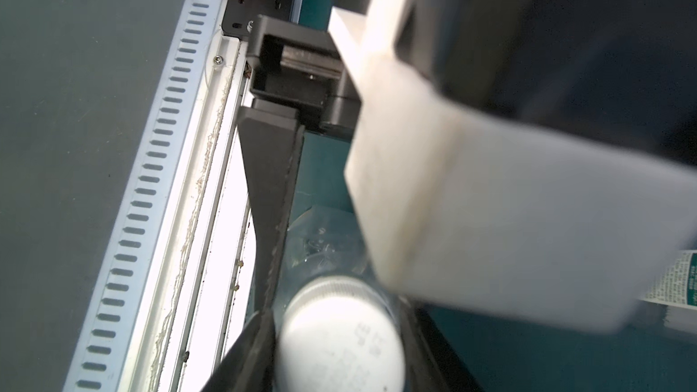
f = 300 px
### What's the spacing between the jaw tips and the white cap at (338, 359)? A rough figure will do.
1 centimetre

